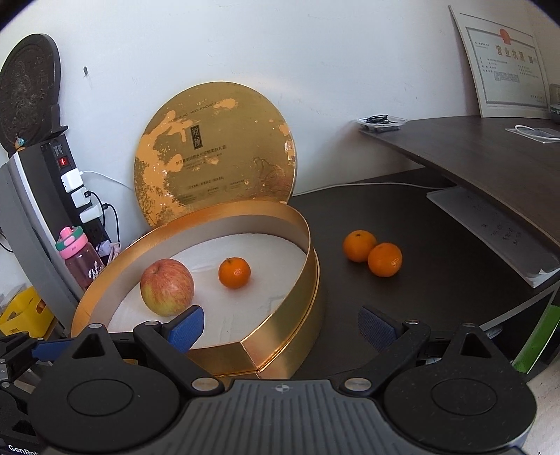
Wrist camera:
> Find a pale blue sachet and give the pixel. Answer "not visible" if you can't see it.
not visible
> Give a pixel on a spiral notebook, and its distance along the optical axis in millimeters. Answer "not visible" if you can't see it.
not visible
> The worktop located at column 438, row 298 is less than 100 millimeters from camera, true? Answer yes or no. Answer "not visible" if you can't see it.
no
